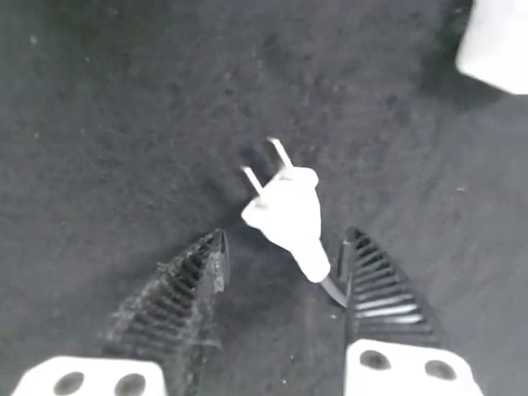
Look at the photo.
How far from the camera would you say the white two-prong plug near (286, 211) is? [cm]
~11.5 centimeters
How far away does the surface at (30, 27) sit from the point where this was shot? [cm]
~9.4 centimeters
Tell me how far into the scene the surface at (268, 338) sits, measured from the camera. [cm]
~14.0 centimeters
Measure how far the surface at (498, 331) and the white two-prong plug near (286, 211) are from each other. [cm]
~12.5 centimeters
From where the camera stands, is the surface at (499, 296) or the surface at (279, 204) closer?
The surface at (279, 204)
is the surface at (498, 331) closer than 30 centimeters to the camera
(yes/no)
Yes
